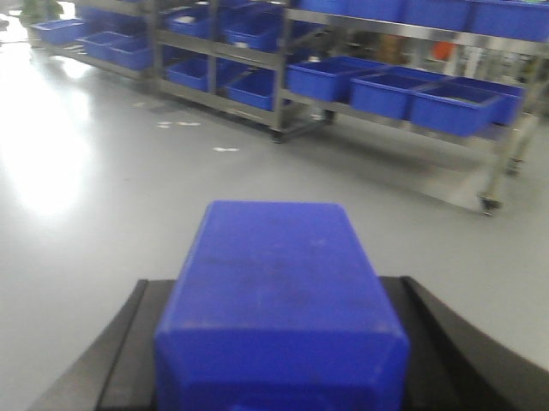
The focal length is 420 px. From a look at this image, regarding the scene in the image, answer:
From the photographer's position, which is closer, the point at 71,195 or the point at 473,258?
the point at 473,258

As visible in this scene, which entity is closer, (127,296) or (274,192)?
(127,296)

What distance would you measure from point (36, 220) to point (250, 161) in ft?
3.918

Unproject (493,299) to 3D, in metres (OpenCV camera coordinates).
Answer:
(0.844, 0.419, 1.647)

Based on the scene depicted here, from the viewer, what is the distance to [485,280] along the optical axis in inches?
68.15

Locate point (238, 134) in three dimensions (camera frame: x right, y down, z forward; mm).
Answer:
(-243, -387, 2916)

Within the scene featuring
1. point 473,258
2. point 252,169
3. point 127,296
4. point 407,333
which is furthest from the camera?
point 252,169

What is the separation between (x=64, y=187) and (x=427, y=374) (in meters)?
2.353

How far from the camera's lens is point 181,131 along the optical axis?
293.3 centimetres

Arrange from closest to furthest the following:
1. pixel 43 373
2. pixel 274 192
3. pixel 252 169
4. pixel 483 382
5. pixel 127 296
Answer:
pixel 483 382 < pixel 43 373 < pixel 127 296 < pixel 274 192 < pixel 252 169

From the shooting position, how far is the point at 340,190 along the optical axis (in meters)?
2.296

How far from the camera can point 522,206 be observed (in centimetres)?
227.5

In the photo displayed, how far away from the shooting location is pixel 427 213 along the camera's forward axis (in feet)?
6.990

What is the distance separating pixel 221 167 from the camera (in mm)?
2498

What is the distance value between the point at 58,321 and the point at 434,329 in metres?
1.567

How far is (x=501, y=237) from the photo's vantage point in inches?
78.31

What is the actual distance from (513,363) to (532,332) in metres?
1.750

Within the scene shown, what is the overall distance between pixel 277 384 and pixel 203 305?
0.019 meters

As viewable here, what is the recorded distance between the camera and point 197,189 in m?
2.252

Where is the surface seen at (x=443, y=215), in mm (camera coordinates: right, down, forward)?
(837, 122, 2116)

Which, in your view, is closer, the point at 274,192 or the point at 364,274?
the point at 364,274

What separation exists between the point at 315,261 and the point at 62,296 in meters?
1.623

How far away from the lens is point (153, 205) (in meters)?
2.093
